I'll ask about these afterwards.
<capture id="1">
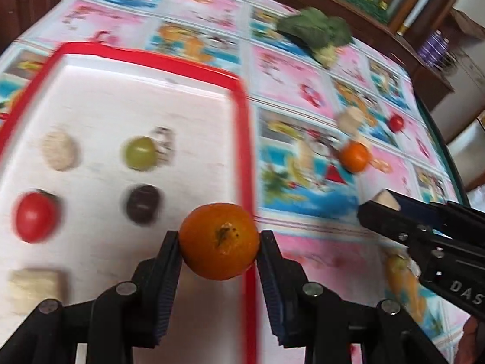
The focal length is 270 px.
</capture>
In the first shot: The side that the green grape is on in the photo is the left.
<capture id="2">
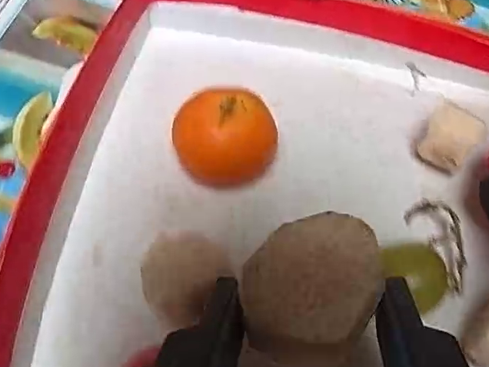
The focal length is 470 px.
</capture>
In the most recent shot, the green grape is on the right.
